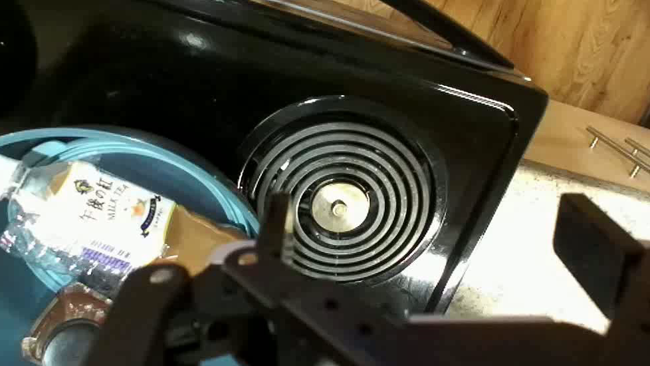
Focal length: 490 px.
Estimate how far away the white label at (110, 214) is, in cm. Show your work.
Physical size ≈ 7.0 cm
Endpoints: (89, 261), (125, 181)
Apparent size = sqrt((125 - 89)^2 + (261 - 181)^2) = 88 px
Distance = focal length * physical size / apparent size = 490 * 7.0 / 88 = 39.0 cm
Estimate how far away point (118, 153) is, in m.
0.43
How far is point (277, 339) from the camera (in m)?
0.10
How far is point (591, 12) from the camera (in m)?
1.36
